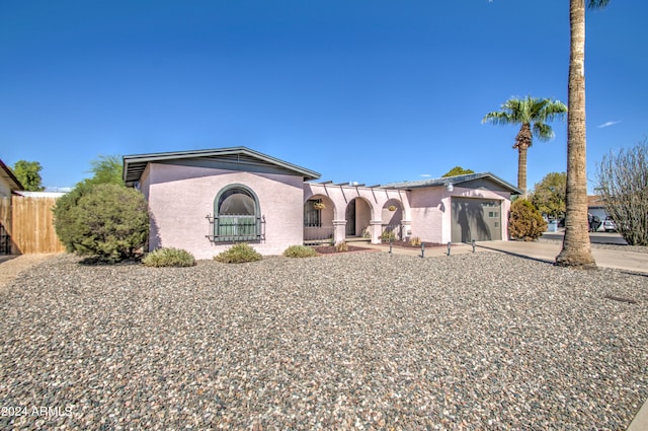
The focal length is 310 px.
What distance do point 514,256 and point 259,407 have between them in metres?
12.3

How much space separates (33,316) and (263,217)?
763 centimetres

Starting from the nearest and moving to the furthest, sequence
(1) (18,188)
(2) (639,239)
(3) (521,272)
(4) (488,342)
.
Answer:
(4) (488,342)
(3) (521,272)
(2) (639,239)
(1) (18,188)

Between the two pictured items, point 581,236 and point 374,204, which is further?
point 374,204

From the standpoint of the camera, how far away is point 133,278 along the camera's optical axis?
7293mm

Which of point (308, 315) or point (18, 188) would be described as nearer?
point (308, 315)

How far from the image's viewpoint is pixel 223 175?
36.7ft

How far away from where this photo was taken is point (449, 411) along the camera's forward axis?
270cm

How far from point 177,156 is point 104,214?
278 cm

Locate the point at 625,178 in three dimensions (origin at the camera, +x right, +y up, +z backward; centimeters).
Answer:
(1550, 188, -1577)

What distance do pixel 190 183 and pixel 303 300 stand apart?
276 inches

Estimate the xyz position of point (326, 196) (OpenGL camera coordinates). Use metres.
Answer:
(0.12, 0.91, -14.54)

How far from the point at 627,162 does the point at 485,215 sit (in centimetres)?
703

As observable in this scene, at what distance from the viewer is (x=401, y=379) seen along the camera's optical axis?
315 cm

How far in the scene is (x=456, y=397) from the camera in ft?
9.49

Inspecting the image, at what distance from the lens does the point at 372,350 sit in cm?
379

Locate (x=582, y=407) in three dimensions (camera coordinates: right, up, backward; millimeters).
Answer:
(2367, -1751, -2805)

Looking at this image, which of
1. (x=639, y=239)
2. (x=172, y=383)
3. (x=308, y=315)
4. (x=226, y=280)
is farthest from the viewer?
(x=639, y=239)

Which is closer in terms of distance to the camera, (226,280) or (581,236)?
(226,280)

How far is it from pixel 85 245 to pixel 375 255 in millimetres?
9347

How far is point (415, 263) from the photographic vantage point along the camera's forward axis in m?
10.1

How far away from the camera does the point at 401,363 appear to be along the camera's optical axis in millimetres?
3480

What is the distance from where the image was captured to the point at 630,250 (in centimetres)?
1360
